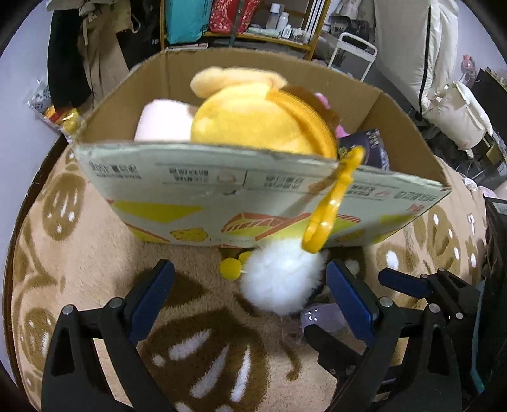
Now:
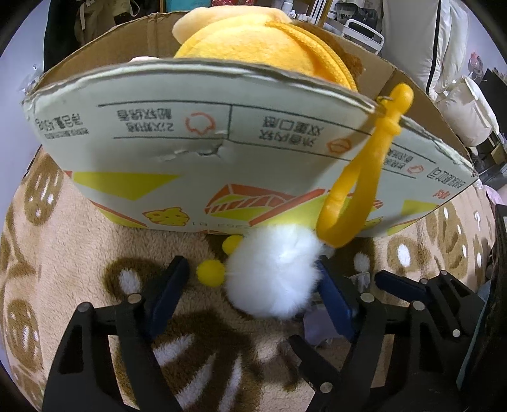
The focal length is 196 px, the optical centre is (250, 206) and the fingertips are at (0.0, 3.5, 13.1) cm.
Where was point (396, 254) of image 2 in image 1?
[385, 259]
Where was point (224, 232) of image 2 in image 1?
[235, 245]
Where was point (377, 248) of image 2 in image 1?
[367, 255]
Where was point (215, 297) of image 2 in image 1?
[227, 298]
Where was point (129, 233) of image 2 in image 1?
[153, 247]
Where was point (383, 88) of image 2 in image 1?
[369, 113]
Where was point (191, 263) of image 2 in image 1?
[208, 271]
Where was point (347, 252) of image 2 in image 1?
[339, 259]
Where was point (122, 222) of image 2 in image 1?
[148, 239]
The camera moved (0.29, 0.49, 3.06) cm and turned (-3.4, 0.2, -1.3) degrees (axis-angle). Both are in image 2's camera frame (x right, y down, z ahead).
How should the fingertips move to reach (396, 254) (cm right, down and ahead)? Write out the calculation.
Match in image 1: (385, 259)
Lens distortion: too large to triangulate
Estimated depth ≈ 15.8 cm
Right of the camera ≈ 15.3 cm
Down from the camera ≈ 5.0 cm
Offset = (right, down, depth) − fingertips = (15.3, 5.0, 15.8) − (0.0, 3.5, 13.1) = (15.3, 1.5, 2.7) cm
Would the fingertips close on that exact spot? no
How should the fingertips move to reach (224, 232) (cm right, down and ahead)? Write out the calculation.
Match in image 1: (235, 245)
Lens distortion: too large to triangulate
Estimated depth ≈ 12.1 cm
Right of the camera = (x − centre x) × depth ÷ focal length = (224 − 250) × 12.1 ÷ 196 = -1.6 cm
Down from the camera = (y − centre y) × depth ÷ focal length = (232 − 206) × 12.1 ÷ 196 = 1.6 cm
Offset = (right, down, depth) − fingertips = (-1.6, 1.6, 12.1) − (0.0, 3.5, 13.1) = (-1.6, -1.9, -1.0) cm
Would the fingertips close on that exact spot? no
